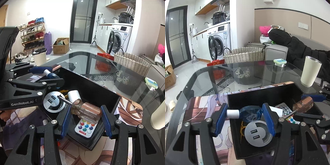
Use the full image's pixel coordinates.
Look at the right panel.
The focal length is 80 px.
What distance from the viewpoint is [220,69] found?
1.457ft

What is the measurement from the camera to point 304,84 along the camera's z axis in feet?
0.972

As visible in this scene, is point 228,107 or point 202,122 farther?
point 228,107

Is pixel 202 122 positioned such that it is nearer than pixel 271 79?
Yes

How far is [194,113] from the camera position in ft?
0.595

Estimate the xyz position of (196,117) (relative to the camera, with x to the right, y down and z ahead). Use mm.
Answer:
(-143, 100, 170)

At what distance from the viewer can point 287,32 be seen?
0.739m

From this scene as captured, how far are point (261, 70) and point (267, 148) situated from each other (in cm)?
36.6

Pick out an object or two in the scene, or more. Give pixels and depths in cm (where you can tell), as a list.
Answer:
- grey round USB hub [256, 135]: 12.3 cm
- dark glass table [205, 78]
- printed mat [201, 105]: 20.9 cm
- small green-white box [280, 62]: 42.8 cm
- black jacket [303, 50]: 66.3 cm
- cream tumbler [309, 72]: 25.1 cm

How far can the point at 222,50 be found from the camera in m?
1.182

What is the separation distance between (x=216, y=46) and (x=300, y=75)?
1.116 meters

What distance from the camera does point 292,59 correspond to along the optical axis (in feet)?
2.035

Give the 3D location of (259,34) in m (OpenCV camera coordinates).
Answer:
(0.235, -0.913, 1.273)

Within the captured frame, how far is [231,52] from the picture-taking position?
102.3 centimetres

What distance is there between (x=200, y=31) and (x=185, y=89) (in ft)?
6.304

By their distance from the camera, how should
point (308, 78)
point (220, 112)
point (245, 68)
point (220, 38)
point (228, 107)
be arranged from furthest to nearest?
point (220, 38)
point (245, 68)
point (308, 78)
point (228, 107)
point (220, 112)

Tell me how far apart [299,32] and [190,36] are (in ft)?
9.252

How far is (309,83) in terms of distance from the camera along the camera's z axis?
0.274 metres
